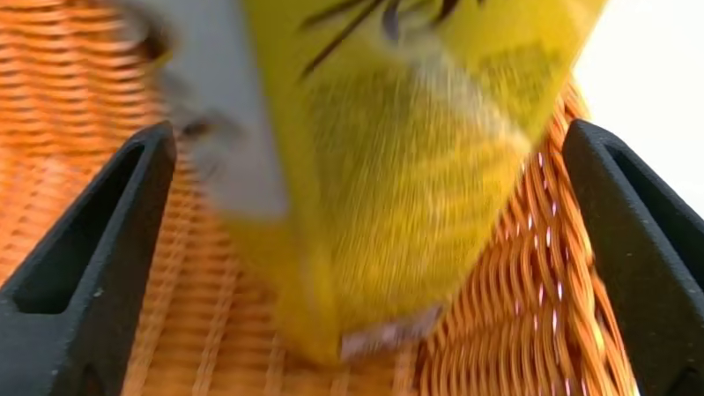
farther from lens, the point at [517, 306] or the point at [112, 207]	The point at [517, 306].
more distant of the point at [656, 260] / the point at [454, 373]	The point at [454, 373].
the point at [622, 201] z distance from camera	10.1 cm.
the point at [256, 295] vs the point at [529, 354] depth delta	5.8 cm.
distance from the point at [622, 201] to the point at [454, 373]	11.4 cm.
